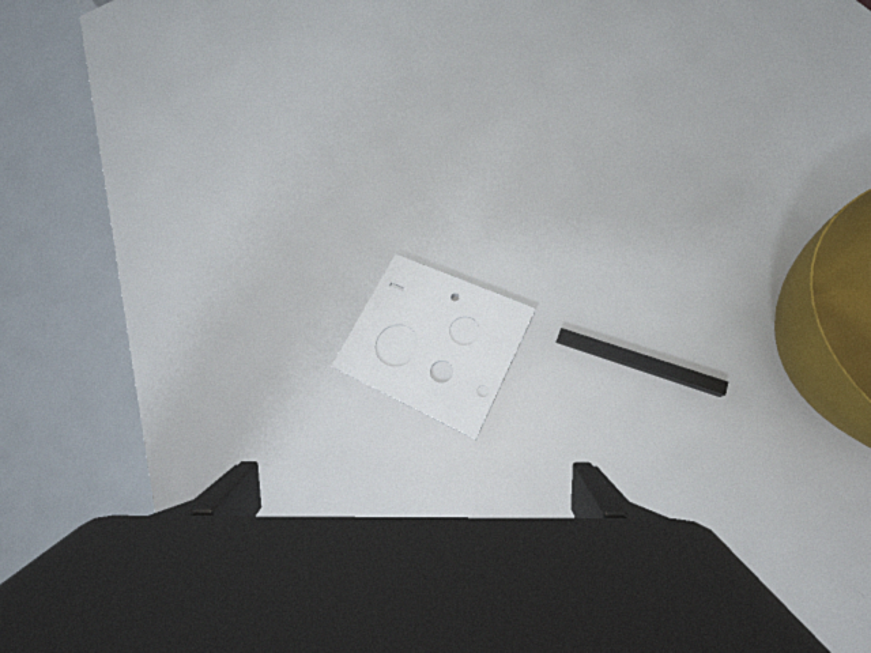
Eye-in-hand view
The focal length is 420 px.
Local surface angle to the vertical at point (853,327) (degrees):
90
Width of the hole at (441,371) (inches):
0.9
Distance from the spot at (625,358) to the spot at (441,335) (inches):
6.5
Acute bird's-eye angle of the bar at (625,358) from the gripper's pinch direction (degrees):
23
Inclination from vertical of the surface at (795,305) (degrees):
6
